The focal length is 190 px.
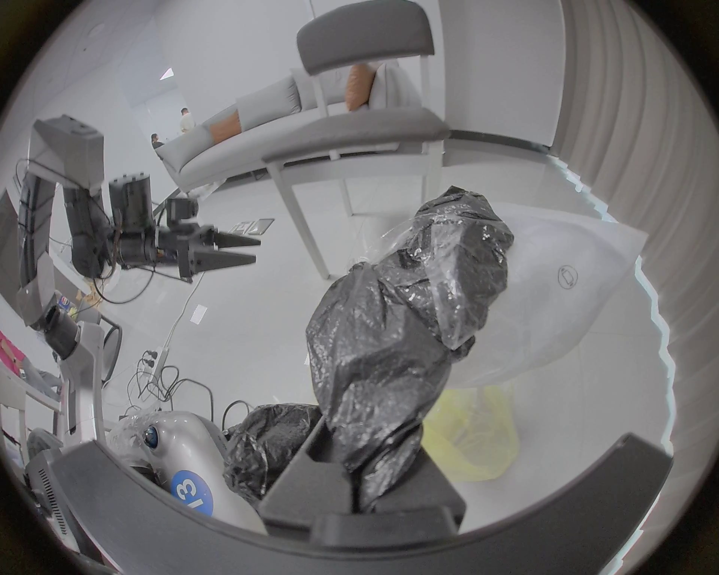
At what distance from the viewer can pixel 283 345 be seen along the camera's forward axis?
0.55 m

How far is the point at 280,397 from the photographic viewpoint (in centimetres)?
46.4

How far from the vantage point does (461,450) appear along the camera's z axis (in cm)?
32.4

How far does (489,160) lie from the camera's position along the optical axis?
106.3cm

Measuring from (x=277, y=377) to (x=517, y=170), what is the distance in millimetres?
1727

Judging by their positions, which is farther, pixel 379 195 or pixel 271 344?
pixel 379 195

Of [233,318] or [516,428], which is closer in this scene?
[516,428]

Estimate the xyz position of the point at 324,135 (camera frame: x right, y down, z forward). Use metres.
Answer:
(-0.062, -0.267, 0.285)

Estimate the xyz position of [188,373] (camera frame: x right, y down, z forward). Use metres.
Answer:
(-0.642, 0.322, 0.541)

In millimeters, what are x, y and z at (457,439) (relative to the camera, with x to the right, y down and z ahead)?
(223, 345, 341)

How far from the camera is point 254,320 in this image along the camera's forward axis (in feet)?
2.05

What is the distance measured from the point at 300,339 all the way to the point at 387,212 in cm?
65.0

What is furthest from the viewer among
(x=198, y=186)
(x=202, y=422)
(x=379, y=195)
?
(x=198, y=186)

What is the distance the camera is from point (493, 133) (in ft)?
3.84

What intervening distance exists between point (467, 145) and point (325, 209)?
136.7 cm

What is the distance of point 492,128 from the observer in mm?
1143

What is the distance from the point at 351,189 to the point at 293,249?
0.52 m

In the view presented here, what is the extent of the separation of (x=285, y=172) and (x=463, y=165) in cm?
120.8

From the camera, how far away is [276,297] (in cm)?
66.7

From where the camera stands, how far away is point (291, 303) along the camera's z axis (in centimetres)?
63.9

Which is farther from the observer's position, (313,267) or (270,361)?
(313,267)

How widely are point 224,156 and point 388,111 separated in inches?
64.97

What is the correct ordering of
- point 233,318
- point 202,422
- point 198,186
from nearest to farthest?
point 202,422 → point 233,318 → point 198,186
